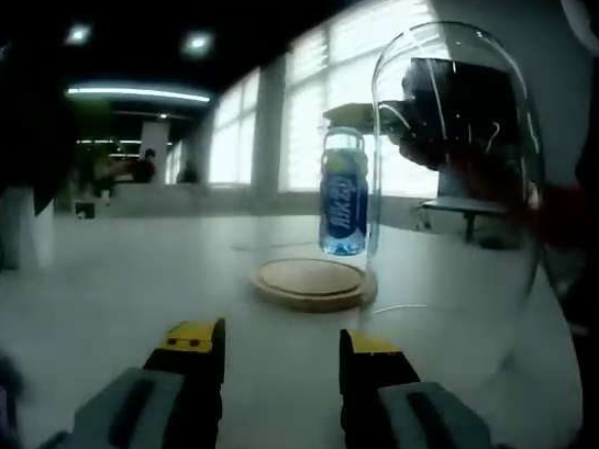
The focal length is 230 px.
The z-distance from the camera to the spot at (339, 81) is 69.5 inches.
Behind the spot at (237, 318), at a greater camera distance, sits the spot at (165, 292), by 1.3 inches.
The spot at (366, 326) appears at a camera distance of 8.2 inches.
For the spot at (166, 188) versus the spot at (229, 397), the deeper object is the spot at (166, 188).
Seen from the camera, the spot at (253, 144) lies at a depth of 111.8 inches.
